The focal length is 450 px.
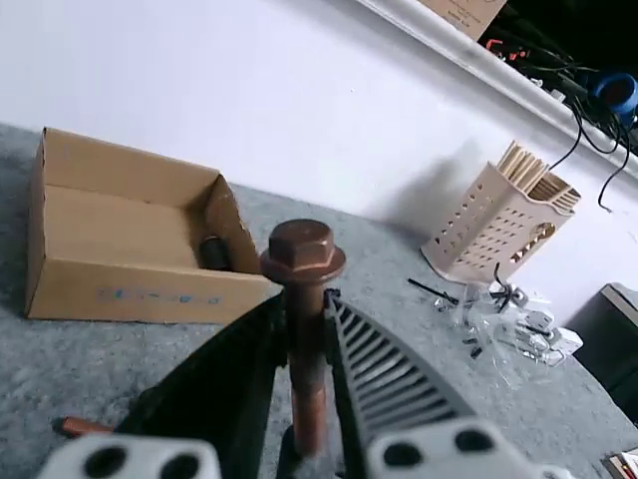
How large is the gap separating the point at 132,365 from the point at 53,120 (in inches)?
10.58

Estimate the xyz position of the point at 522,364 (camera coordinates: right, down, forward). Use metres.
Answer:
(0.255, 0.159, 0.569)

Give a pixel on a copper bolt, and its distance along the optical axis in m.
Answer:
[304, 252], 0.112 m

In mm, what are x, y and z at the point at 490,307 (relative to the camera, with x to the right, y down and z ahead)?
(233, 94, 615)

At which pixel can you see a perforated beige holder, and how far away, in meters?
[498, 225], 0.624 meters

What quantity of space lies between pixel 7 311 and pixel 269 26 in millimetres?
341

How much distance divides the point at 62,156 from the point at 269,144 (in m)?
0.231

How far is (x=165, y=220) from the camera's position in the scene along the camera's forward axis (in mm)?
425

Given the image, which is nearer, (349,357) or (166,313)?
(349,357)

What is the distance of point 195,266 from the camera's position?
1.294ft

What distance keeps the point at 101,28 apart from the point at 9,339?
276 millimetres

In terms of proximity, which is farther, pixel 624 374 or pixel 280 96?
pixel 624 374

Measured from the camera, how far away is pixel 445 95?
59.1 centimetres

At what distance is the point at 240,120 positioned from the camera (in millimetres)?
500

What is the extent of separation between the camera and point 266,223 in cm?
52.2

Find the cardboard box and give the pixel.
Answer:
(121, 289)

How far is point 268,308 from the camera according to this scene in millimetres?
127

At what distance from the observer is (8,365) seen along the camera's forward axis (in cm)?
24.7

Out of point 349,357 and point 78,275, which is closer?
point 349,357

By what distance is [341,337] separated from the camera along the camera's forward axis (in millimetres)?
112
